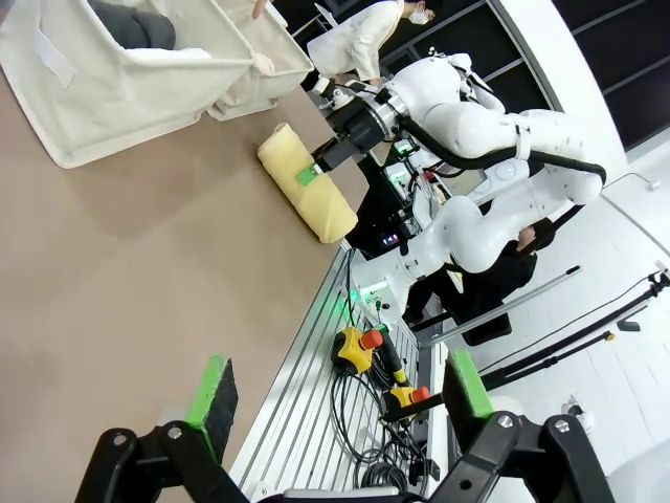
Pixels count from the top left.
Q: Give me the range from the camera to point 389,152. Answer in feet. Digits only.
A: 7.6
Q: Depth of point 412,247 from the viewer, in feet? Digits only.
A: 3.3
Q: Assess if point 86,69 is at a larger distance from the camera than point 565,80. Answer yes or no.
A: no
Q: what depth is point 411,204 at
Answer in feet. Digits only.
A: 7.2
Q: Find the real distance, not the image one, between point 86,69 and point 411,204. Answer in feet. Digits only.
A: 6.8
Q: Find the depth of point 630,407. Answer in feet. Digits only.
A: 4.9
